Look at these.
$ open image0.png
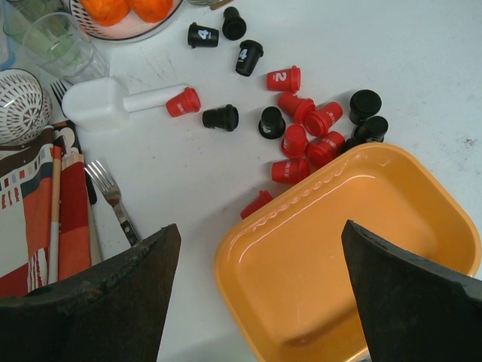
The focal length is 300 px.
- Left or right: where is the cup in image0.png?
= left
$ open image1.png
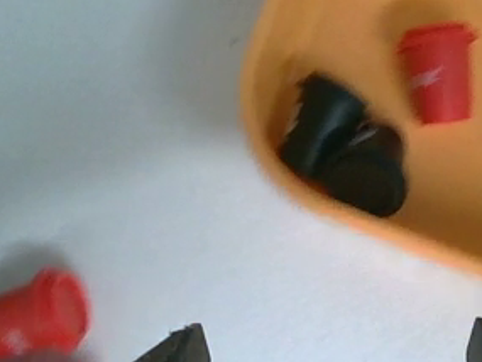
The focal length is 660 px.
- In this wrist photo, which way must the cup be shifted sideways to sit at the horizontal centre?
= left
